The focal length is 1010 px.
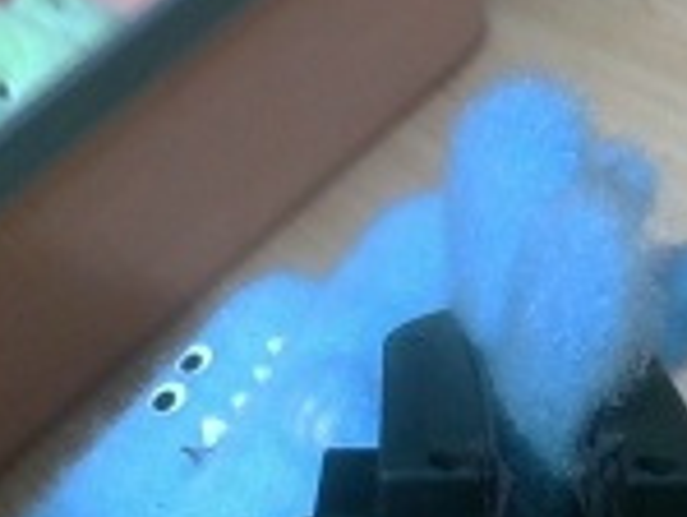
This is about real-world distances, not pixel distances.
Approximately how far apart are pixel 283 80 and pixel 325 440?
186 mm

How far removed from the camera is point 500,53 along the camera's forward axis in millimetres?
321

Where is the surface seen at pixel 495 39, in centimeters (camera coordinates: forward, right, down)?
(32.6, 4.9, -6.9)

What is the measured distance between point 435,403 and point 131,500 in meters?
0.040

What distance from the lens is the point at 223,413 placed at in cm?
11.0

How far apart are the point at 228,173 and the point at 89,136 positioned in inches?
1.98

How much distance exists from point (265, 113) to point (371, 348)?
176 mm

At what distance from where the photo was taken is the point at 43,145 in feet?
0.751

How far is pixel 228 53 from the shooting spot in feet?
0.838

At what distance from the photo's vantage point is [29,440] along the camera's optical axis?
278 millimetres

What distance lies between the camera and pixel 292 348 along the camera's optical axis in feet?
0.370

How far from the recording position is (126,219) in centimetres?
26.1

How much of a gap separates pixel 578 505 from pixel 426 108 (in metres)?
0.244

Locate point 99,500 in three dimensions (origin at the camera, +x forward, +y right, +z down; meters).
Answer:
(0.108, -0.026, 0.026)

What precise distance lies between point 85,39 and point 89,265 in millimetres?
73

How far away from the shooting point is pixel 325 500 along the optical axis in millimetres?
82

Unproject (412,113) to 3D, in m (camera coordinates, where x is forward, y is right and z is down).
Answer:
(0.316, 0.022, -0.044)

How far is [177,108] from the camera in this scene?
254 millimetres
